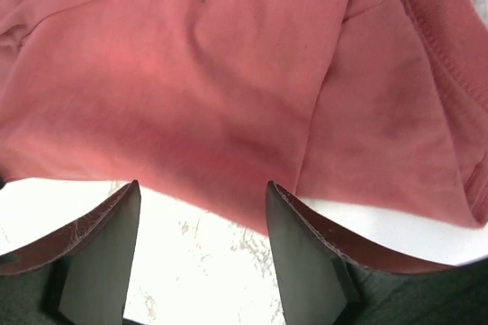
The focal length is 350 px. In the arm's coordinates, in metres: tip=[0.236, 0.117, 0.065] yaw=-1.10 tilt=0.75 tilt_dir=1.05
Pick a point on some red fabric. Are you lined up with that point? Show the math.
Red fabric: pixel (204, 64)
Spot straight below the gripper: (233, 167)
Gap right in the picture ~ -0.021 m
Gap up in the picture ~ 0.051 m
Picture right, in the arm's axes = (cos(yaw), sin(yaw)) = (cos(-1.10), sin(-1.10)) = (0.454, -0.891)
Picture up, in the arm's axes = (-sin(yaw), cos(yaw)) = (0.891, 0.454)
Move = gap right * picture right + gap up * picture up = -0.021 * (0.454, -0.891) + 0.051 * (0.891, 0.454) = (0.036, 0.042) m
Goal = tip + move = (0.236, 0.117) + (0.036, 0.042) = (0.272, 0.159) m
Distance to move = sqrt(0.036**2 + 0.042**2) = 0.055 m
Lined up (within 0.02 m)? 0.055 >= 0.02, so no
